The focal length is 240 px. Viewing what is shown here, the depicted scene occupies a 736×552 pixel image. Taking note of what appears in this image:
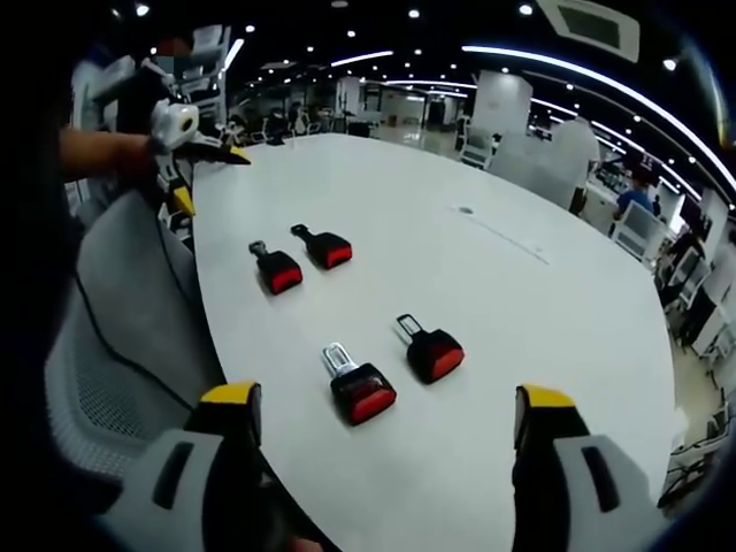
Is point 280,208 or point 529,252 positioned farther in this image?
point 280,208

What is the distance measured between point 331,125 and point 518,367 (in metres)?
6.123

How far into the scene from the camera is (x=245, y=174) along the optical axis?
77.6 centimetres

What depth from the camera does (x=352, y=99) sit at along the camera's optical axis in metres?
5.122

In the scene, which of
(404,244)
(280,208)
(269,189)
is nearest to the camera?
(404,244)

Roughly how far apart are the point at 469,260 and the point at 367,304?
21.4 centimetres

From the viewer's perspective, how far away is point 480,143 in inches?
106.03

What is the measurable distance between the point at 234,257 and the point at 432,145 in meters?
5.374

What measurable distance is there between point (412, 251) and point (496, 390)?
0.881 feet

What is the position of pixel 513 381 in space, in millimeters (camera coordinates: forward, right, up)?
(236, 161, -117)

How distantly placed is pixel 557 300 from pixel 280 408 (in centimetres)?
45.2

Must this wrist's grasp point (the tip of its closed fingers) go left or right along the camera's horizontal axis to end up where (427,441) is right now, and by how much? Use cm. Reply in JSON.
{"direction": "right", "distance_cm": 4.4}

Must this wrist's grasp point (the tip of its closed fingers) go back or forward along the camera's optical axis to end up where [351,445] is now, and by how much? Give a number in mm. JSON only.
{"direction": "forward", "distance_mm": 57}

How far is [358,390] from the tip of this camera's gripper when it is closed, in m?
0.085

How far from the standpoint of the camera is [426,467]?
0.550 feet

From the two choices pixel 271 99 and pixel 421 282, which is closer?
pixel 421 282

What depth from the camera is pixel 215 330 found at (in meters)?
0.260

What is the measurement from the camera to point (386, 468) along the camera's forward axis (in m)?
0.167

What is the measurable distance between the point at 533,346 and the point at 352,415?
0.251 m

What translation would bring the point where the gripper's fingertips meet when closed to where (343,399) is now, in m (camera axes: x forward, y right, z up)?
(0.072, -0.033, -0.044)

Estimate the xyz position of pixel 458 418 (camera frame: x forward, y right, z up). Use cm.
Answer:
(20.6, 8.2, -13.7)

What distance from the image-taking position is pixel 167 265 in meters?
0.273

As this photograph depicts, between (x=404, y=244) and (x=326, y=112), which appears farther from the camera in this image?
(x=326, y=112)

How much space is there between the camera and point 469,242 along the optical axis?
18.31 inches

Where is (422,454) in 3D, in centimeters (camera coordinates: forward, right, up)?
(17.8, 4.2, -15.8)

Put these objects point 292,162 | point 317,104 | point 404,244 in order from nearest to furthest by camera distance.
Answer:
1. point 404,244
2. point 292,162
3. point 317,104

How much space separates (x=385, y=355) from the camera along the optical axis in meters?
0.260
